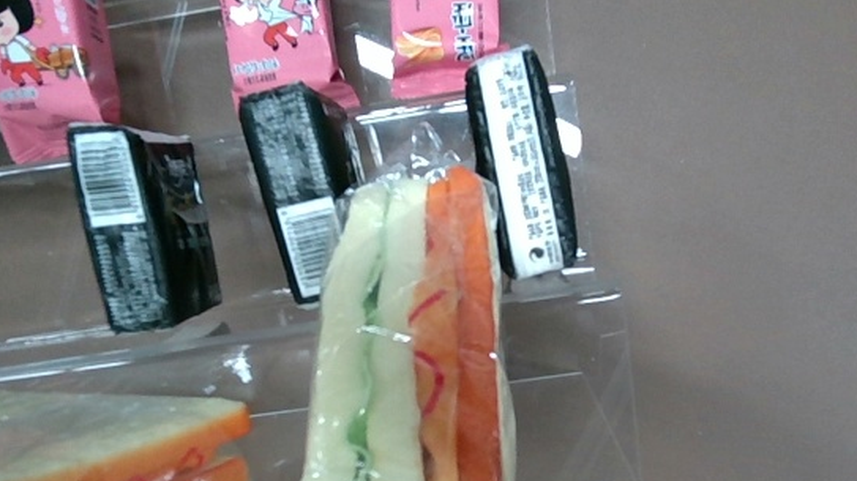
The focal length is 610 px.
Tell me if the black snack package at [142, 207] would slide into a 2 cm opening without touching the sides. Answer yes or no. No.
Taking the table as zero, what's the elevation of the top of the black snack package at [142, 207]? Its top is 14.3 cm up.
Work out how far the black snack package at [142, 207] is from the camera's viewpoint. 21.2 cm or so.
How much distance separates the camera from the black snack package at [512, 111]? I'd say 20.3 cm.
